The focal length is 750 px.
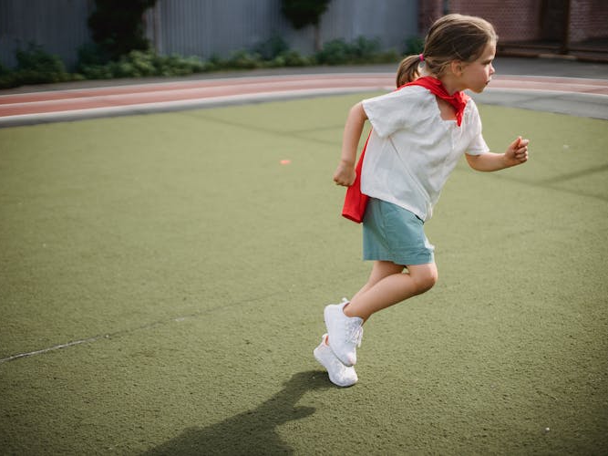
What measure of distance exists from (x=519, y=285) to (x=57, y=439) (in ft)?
8.55

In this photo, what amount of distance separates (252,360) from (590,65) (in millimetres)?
15479

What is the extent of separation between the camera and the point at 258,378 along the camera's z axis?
312 centimetres

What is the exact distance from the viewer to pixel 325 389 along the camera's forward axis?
3.07 m

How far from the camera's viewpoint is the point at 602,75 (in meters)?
14.6

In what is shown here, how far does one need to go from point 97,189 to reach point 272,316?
3094mm

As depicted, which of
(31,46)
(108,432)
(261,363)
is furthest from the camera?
(31,46)

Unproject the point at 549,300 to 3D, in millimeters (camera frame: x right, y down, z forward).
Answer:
(1290, 381, 3960)

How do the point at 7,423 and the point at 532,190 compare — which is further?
the point at 532,190

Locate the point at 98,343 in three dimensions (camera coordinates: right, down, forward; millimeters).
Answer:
(-945, 531, 3435)

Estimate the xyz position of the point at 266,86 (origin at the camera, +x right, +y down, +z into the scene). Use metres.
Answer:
(-0.70, -2.65, 13.97)

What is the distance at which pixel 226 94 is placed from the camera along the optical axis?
12817mm

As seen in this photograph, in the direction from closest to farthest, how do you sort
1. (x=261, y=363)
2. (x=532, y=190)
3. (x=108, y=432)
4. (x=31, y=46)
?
(x=108, y=432), (x=261, y=363), (x=532, y=190), (x=31, y=46)

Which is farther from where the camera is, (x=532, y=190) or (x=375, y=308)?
(x=532, y=190)

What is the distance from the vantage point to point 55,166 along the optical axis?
7183mm

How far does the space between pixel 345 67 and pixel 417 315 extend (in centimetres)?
1519

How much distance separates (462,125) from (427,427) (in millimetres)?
1182

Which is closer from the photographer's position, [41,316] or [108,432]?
[108,432]

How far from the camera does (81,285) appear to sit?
164 inches

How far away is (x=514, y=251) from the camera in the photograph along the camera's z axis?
4740 millimetres

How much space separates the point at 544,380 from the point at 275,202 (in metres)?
3.10

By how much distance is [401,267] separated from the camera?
3.15 meters

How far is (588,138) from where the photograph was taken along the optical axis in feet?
27.5
